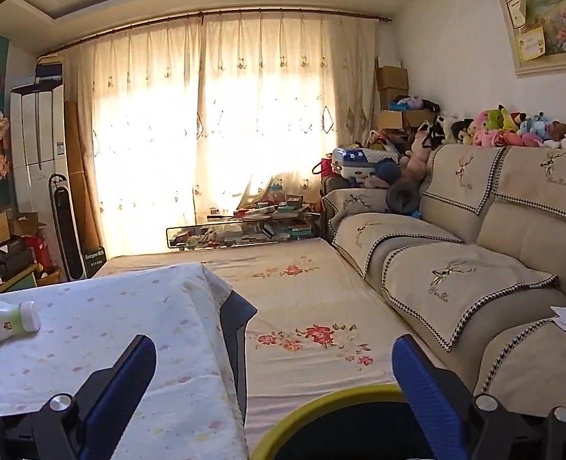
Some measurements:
Input: Tell me how far it is between the spot at pixel (286,97) and the spot at pixel (383,261). Give it in meters. A rough figure will do. Tell me briefly.
Output: Estimated: 1.8 metres.
Input: Estimate, in the real 3D scene, the distance from the spot at pixel (319,330) to the spot at pixel (317,16). Give it in meters. A rough figure will do. Tell me briefly.
Output: Best guess: 2.7 metres.
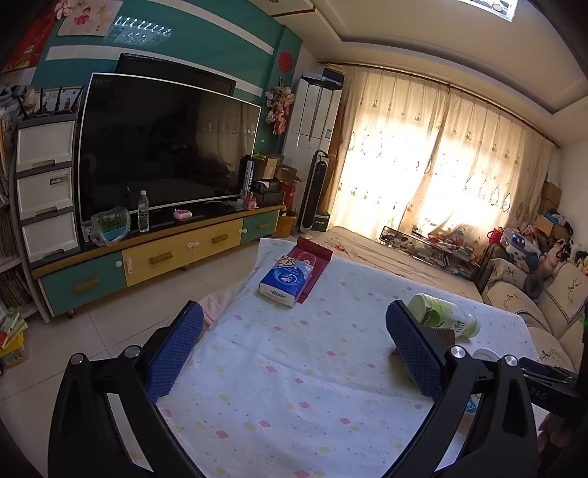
Input: Tell me how far it is between the spot at pixel (142,106) and the spot at pixel (180,273). Give it in meters. A rough figure will do. Tell me briefly.
Output: Estimated: 1.1 metres.
Input: Estimate, in the real 3D scene, the distance from the spot at pixel (210,213) to the spot at pixel (434,317). Give it in meters. A rough figure will do. Tell me briefly.
Output: Best guess: 1.5 metres.
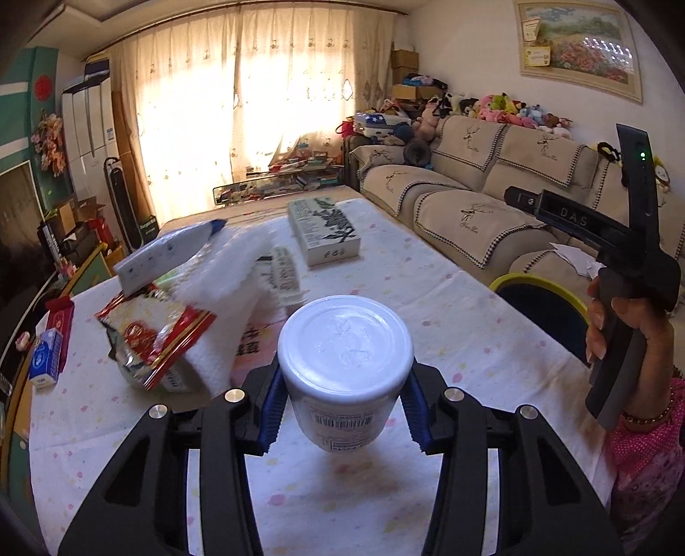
Input: Tell me how far it is between the spot at pixel (203,115) and the spot at pixel (291,78). Give it in meters. A rough figure will do. Tell me briefly.
Output: Estimated: 0.9 metres.
Input: Estimate, in the real 3D scene, the distance from the spot at pixel (401,208) to the spot at pixel (439,212). Give it in meters. A rough figure will do. Tell me briefly.
Output: Best guess: 0.4 metres.
